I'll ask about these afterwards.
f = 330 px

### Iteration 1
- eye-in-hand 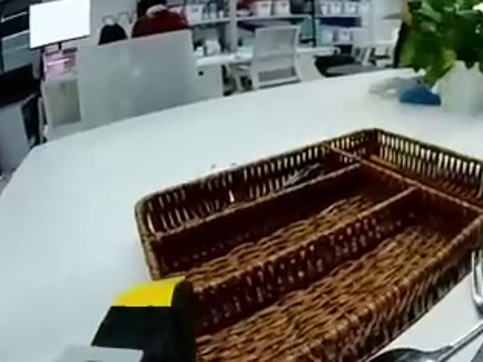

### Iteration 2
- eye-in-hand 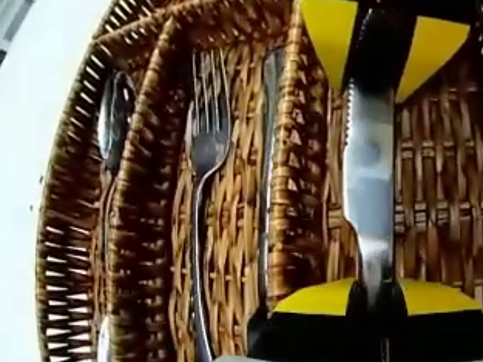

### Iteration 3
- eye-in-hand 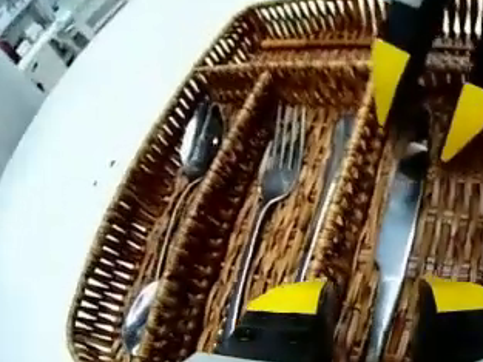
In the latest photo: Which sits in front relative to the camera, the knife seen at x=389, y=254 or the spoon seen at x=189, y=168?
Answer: The knife
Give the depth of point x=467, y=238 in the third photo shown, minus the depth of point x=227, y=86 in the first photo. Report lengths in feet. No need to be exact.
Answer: -9 feet
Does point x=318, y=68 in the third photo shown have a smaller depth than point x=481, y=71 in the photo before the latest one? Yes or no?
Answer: No
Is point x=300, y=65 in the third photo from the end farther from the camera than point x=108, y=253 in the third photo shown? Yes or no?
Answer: Yes
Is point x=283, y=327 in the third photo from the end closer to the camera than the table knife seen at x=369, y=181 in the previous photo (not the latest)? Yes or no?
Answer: No
